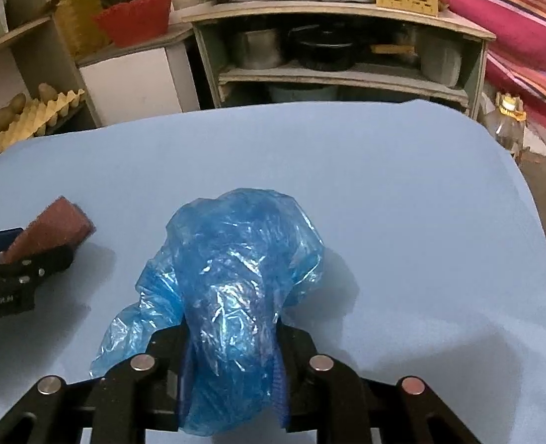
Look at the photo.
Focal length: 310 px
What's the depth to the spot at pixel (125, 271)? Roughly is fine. 7 inches.
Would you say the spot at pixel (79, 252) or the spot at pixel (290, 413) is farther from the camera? The spot at pixel (79, 252).
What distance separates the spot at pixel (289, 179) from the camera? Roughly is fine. 9 inches.
